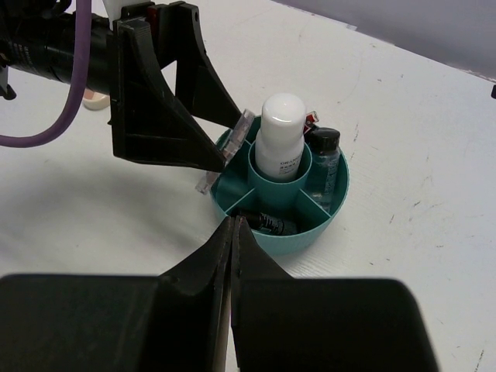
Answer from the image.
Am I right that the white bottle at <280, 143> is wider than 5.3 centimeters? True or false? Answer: False.
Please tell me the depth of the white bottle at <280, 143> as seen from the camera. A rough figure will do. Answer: About 25 centimeters.
